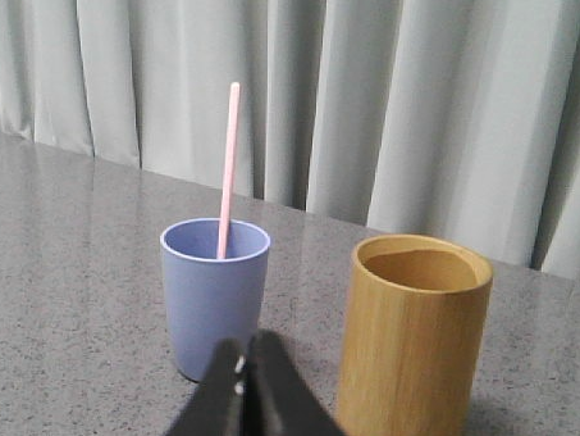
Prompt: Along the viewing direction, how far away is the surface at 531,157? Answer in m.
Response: 0.673 m

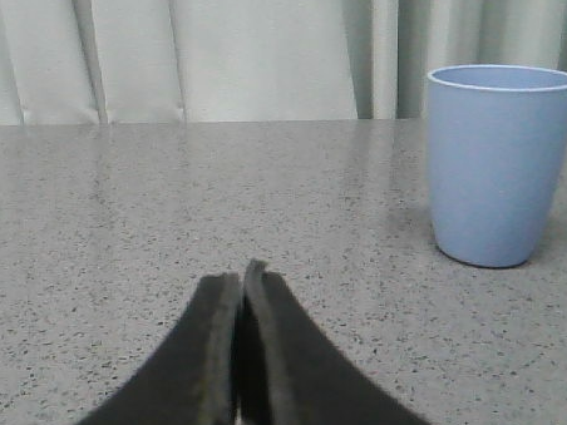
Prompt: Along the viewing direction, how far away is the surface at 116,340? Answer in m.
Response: 0.292 m

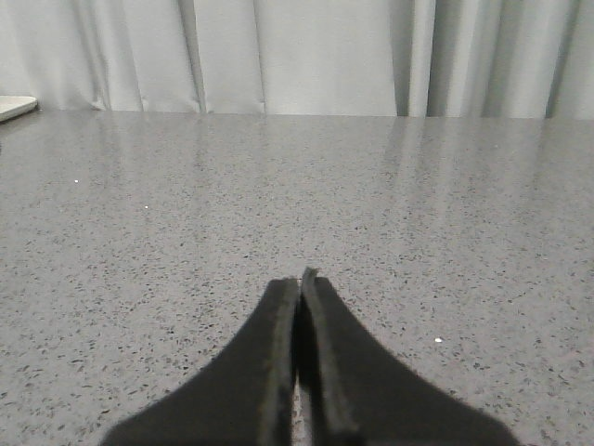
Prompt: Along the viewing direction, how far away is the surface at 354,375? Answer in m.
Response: 0.072 m

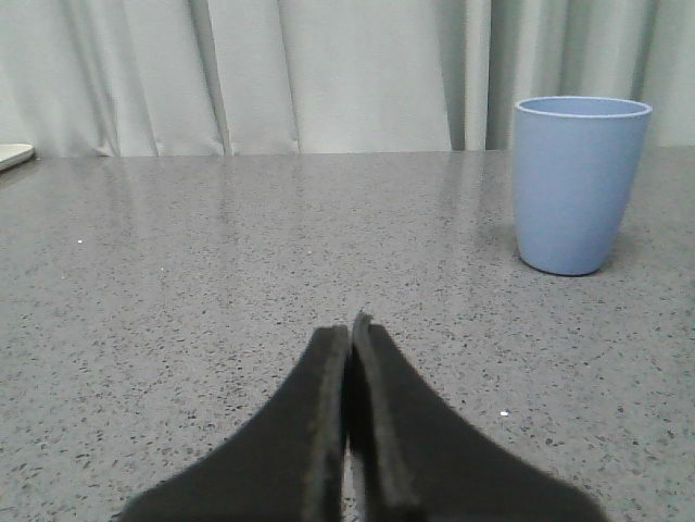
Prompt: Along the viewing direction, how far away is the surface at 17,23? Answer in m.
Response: 0.625 m

